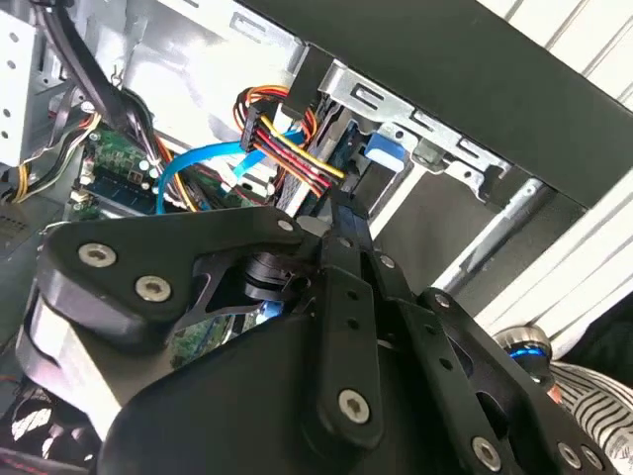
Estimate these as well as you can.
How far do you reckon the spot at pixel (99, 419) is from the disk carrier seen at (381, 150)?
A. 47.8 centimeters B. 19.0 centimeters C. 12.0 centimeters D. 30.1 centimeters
C. 12.0 centimeters
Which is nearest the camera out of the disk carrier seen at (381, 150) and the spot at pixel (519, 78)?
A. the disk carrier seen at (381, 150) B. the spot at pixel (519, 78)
B. the spot at pixel (519, 78)
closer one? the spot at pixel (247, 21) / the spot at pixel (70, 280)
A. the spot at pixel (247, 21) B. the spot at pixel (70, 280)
B. the spot at pixel (70, 280)
